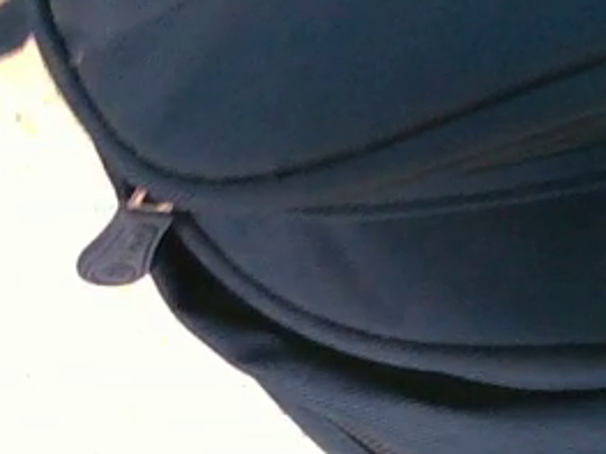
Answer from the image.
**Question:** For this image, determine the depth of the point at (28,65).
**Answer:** ~281 millimeters

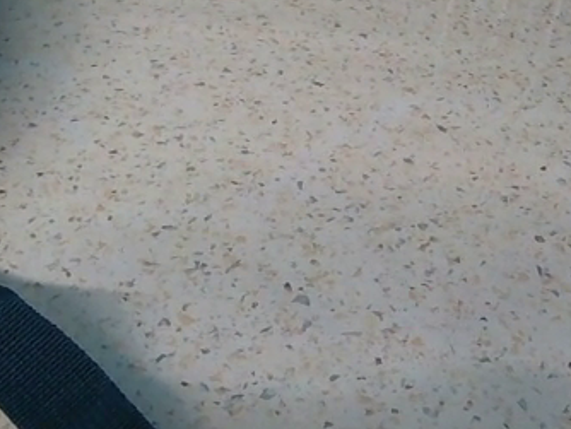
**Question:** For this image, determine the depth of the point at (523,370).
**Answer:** ~196 millimeters

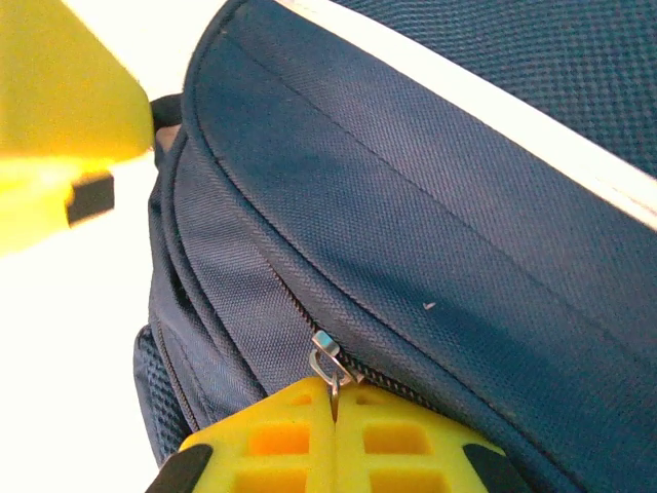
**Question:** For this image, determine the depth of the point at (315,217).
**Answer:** ~102 millimeters

